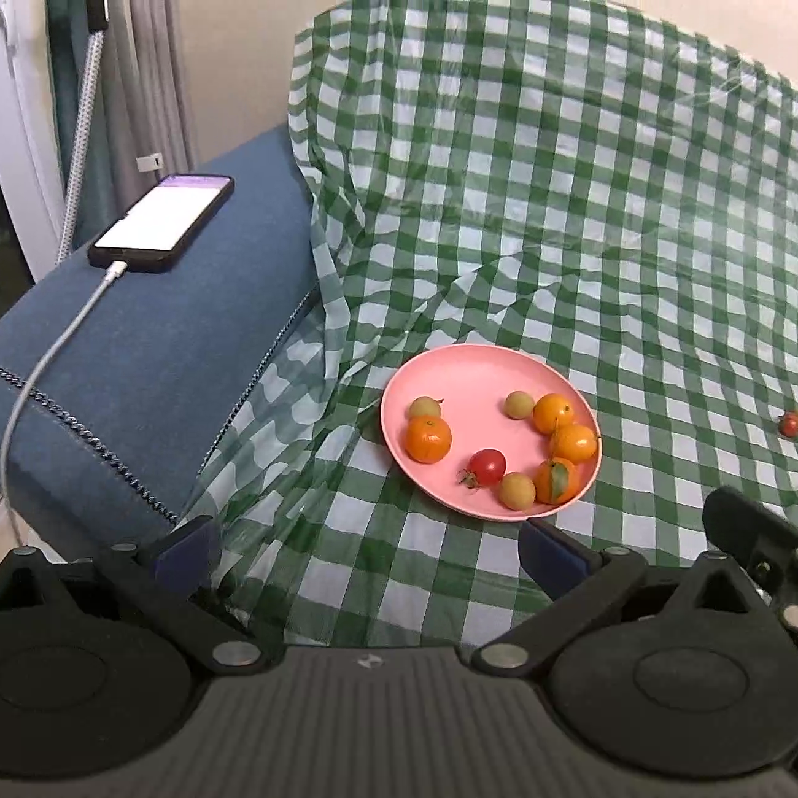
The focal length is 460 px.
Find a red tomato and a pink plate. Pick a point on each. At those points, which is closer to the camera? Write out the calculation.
Red tomato: pixel (487, 467), depth ≈ 35.1 cm
Pink plate: pixel (465, 381), depth ≈ 44.0 cm
Compare the depths: 35.1 < 44.0
Closer: red tomato
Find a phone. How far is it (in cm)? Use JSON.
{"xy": [164, 221], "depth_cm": 32.1}
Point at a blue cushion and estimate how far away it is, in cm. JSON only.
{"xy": [140, 381], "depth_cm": 25.9}
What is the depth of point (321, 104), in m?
0.509
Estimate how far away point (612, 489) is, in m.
0.367
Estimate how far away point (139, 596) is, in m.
0.072
